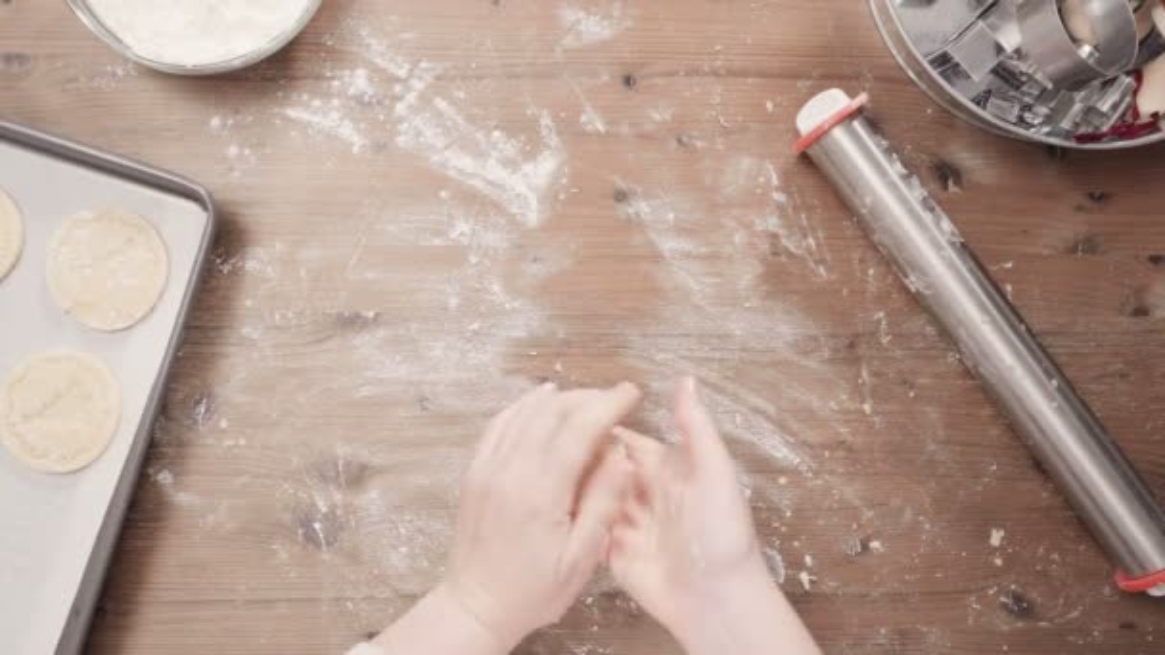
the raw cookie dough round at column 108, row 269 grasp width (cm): 9.0
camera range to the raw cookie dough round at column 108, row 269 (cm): 105.7
